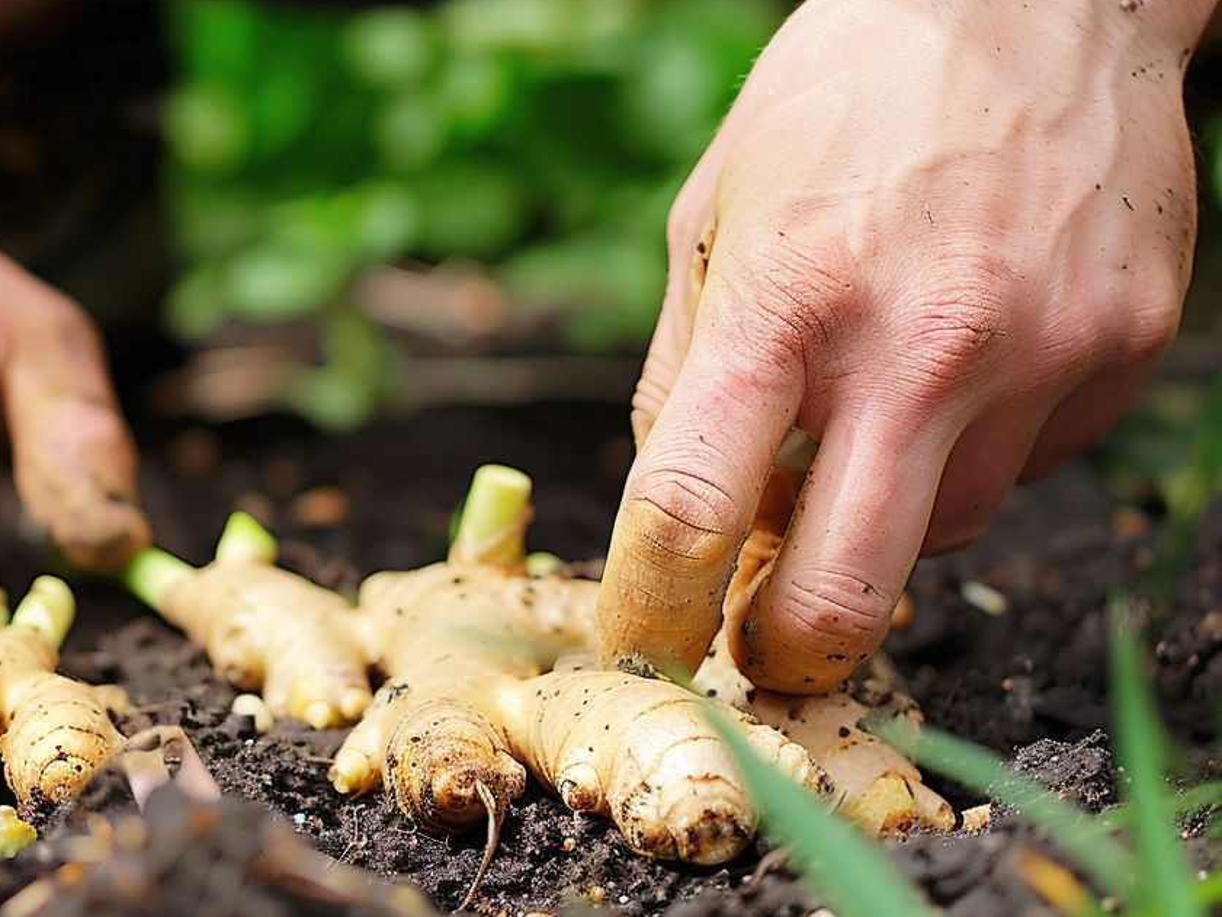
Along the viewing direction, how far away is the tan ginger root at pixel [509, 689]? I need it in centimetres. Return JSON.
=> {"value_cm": 70.3}
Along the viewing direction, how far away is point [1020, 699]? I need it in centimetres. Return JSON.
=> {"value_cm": 74.9}
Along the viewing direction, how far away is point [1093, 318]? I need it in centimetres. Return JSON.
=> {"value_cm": 66.2}
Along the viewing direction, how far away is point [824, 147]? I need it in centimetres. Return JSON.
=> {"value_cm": 65.7}
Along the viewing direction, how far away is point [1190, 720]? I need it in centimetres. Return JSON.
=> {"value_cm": 73.4}
